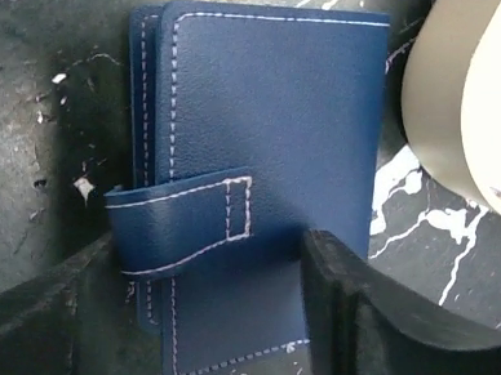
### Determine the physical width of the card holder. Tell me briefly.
It measures about 72 mm.

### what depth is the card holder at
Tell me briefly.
The camera is 130 mm from the card holder.

